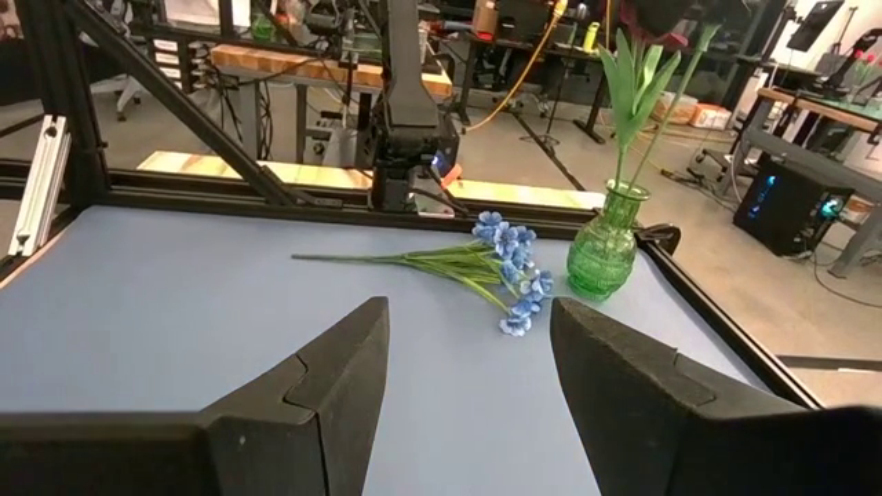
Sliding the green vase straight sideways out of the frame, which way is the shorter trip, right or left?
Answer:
right
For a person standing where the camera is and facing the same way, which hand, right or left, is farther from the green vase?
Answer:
left
